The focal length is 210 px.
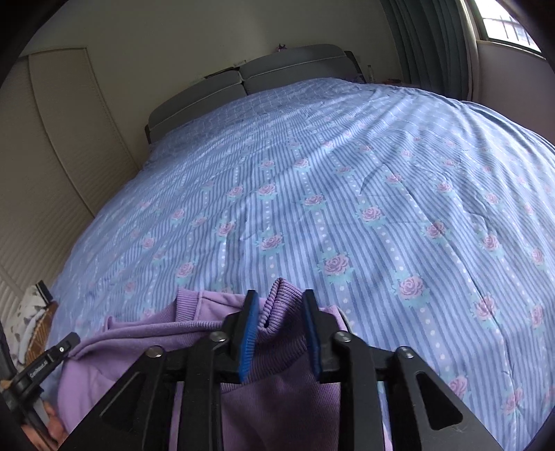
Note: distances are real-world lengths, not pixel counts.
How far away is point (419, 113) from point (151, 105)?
7.160 ft

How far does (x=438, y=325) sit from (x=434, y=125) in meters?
0.398

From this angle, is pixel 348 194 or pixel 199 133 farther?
pixel 199 133

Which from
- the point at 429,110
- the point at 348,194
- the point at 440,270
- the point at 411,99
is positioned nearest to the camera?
the point at 440,270

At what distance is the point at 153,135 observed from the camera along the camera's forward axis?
56.43 inches

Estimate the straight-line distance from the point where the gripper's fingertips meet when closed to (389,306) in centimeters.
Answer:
7.6

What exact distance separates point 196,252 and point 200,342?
6.95 inches

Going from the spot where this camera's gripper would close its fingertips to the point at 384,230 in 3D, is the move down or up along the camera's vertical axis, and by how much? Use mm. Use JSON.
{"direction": "up", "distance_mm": 44}

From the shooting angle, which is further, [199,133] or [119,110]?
[119,110]

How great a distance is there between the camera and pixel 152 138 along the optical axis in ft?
4.716

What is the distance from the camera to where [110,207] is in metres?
0.645

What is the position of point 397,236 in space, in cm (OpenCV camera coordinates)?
(10.3, -0.2, 16.9)

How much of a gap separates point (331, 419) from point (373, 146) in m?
0.334

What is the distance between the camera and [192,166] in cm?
49.5

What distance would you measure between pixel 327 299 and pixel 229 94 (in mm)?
1707

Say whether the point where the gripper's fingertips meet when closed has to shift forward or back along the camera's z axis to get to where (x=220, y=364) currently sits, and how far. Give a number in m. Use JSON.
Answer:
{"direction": "back", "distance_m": 0.066}

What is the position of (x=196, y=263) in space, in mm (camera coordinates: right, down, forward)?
(-93, 27, 221)

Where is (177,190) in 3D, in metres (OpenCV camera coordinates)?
(-0.218, -0.102, 0.405)

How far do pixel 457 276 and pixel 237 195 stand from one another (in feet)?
0.905

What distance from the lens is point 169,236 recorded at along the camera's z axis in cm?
28.1

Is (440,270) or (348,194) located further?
(348,194)

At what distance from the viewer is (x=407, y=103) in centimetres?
46.3

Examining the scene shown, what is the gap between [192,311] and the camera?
0.163 m

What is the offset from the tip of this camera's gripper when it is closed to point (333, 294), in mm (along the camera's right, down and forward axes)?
(38, 5, 24)

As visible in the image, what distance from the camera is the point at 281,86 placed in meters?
1.280

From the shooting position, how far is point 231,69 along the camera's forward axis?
1323 mm

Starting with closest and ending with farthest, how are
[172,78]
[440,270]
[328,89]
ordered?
[440,270], [328,89], [172,78]
